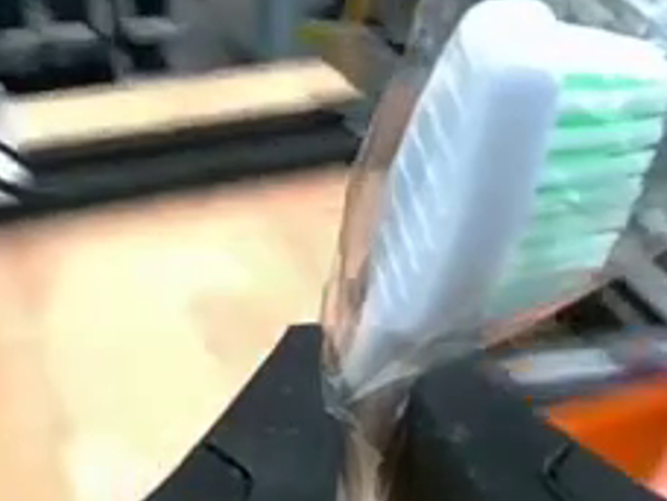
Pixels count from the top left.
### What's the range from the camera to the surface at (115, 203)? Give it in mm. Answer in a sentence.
Along the camera's viewing axis, the surface at (115, 203) is 657 mm out.

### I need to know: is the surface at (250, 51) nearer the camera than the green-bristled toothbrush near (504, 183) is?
no

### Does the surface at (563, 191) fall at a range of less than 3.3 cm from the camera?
no

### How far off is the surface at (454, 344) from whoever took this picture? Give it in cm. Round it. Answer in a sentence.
Relative to the camera, the surface at (454, 344) sits at a depth of 9 cm.

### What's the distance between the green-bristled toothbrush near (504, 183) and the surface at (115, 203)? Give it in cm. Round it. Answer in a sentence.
The real-world distance between the green-bristled toothbrush near (504, 183) and the surface at (115, 203) is approximately 60 cm.

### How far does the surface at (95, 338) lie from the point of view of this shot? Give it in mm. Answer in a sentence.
Measured from the camera, the surface at (95, 338) is 540 mm away.

